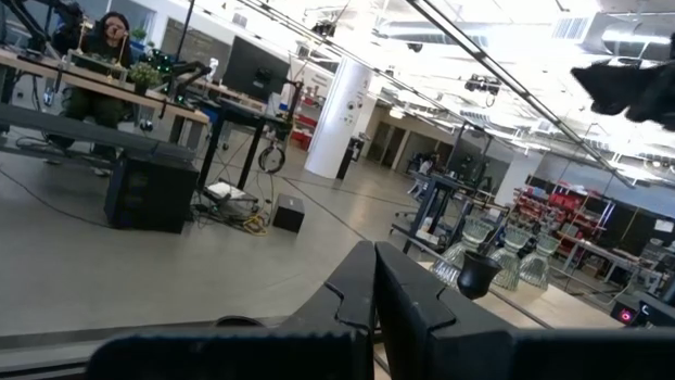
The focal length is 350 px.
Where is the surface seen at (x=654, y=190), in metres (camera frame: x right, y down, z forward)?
(3.844, 0.007, 4.151)

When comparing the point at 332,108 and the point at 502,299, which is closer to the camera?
the point at 502,299

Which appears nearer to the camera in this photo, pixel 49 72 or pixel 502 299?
pixel 502 299

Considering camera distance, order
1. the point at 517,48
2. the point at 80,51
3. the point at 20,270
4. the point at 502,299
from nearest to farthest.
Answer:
the point at 502,299, the point at 20,270, the point at 80,51, the point at 517,48

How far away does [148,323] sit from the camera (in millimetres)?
1631

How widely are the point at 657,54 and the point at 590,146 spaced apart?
76.27 inches

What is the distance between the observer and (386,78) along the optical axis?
5.334m

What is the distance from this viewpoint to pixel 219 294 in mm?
2025

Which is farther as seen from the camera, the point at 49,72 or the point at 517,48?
the point at 517,48

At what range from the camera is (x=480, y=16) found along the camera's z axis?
3788 millimetres

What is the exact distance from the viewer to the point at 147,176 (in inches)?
93.58

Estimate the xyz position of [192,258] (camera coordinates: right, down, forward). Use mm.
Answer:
(-956, 455, 2321)

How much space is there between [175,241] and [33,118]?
1.135 metres

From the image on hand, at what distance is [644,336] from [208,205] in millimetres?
3499

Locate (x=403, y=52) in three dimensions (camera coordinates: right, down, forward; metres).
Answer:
(0.983, -2.053, 5.250)

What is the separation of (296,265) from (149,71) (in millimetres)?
1765

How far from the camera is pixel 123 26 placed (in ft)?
8.412

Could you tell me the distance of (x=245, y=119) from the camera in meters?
3.337

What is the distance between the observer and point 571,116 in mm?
4589

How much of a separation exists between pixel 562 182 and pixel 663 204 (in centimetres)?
106.5

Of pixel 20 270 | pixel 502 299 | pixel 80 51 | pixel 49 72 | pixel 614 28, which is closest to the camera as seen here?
pixel 502 299

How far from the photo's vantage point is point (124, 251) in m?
2.143

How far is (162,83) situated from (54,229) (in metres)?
1.239
